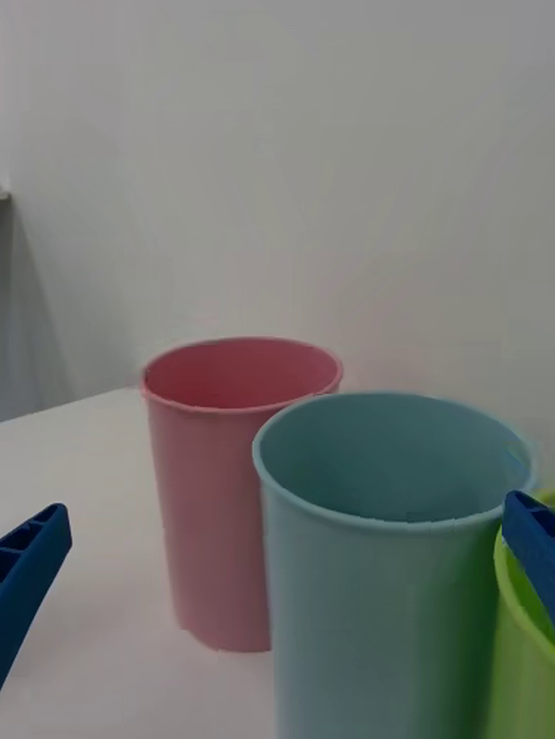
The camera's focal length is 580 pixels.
Query: Of the surface at [357, 432] and the surface at [52, 174], which lies nearer to the camera?
Result: surface at [357, 432]
Query: How far does the camera sit from the surface at [200, 52] (centimetres)?
Result: 67.9
Query: Would you say the surface at [93, 244] lies more than 80 cm from where the camera is?
Result: yes
